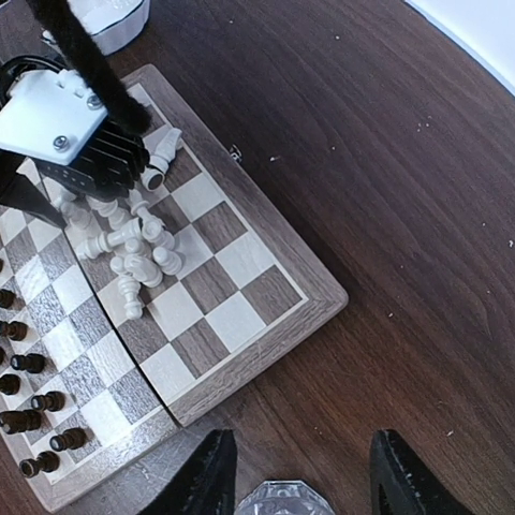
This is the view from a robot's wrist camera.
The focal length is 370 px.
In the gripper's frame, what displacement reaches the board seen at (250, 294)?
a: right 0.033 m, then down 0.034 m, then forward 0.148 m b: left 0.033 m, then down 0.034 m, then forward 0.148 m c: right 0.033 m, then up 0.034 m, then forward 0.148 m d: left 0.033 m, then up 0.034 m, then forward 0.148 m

b: left 0.033 m, then down 0.034 m, then forward 0.148 m

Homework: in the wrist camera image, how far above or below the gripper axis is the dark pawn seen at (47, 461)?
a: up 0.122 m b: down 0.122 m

b: down 0.122 m

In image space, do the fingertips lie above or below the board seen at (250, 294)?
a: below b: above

a: below

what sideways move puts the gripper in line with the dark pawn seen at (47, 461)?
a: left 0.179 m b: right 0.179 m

a: left 0.179 m

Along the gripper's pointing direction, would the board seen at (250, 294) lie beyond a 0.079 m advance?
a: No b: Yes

b: Yes

